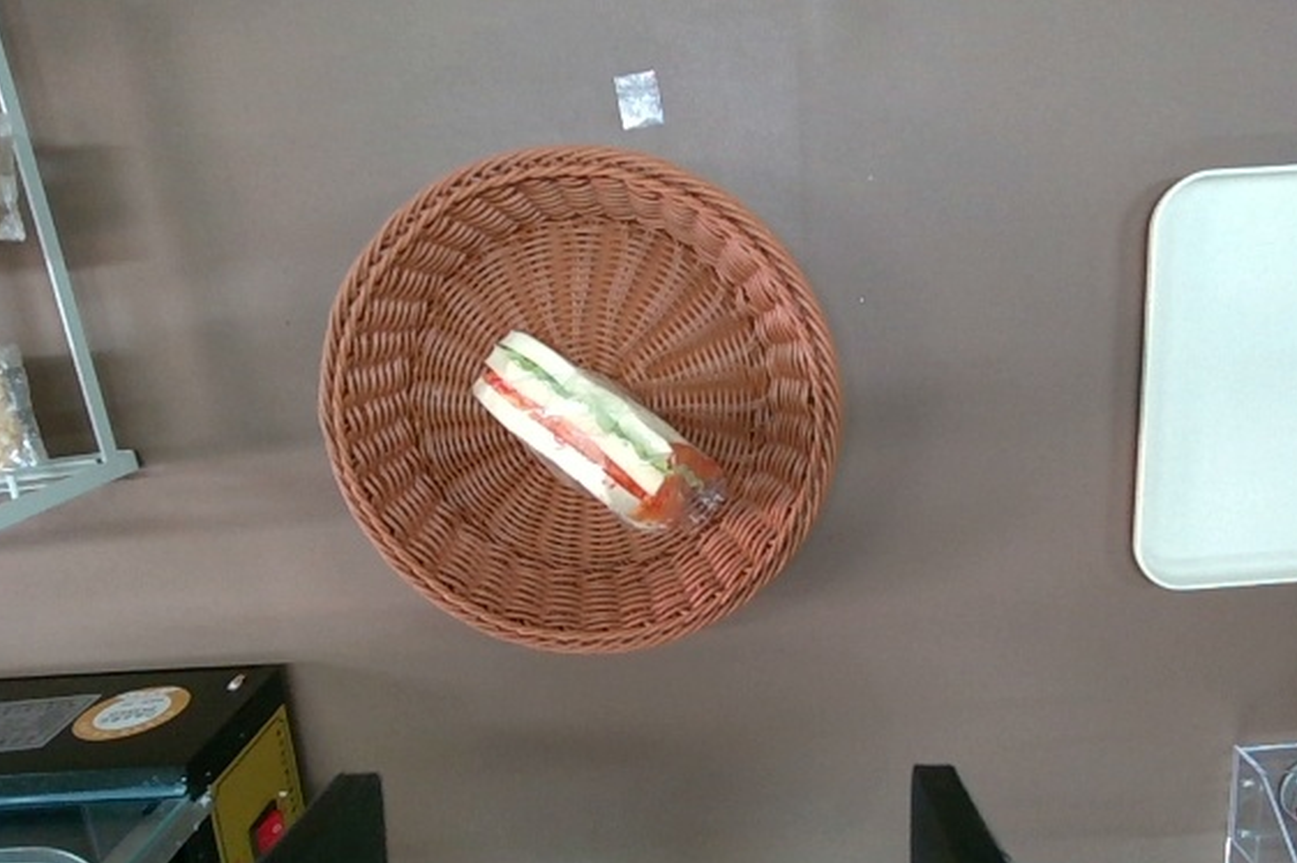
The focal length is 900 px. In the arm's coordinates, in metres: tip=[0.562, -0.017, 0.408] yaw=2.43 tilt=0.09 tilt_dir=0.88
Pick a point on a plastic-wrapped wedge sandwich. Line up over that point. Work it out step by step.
Plastic-wrapped wedge sandwich: at (571, 416)
Going straight down, the gripper lands at: (683, 374)
Error right in the image ~ -0.058 m
Error up in the image ~ -0.009 m
Image right, in the arm's axes = (cos(yaw), sin(yaw)) = (cos(2.43), sin(2.43)) = (-0.757, 0.653)
Image up, in the arm's axes = (-sin(yaw), cos(yaw)) = (-0.653, -0.757)
Move = error right * image right + error up * image up = -0.058 * (-0.757, 0.653) + (-0.009) * (-0.653, -0.757) = (0.050, -0.031) m
Target = tip + move = (0.562, -0.017) + (0.050, -0.031) = (0.612, -0.048) m
Distance to move = sqrt(0.050**2 + (-0.031)**2) = 0.059 m
Lined up before the move (within 0.02 m)? 0.059 >= 0.02, so no
